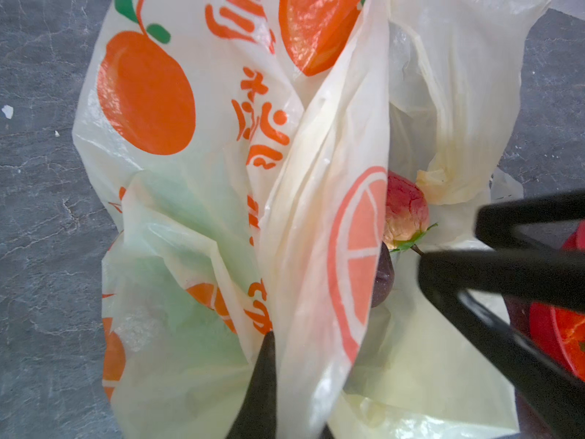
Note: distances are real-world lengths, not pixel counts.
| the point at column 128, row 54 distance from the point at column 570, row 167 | 0.485 meters |
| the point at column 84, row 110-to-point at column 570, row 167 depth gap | 0.230 meters |
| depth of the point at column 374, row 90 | 0.072 meters |
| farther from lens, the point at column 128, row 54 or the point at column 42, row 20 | the point at column 42, row 20 |
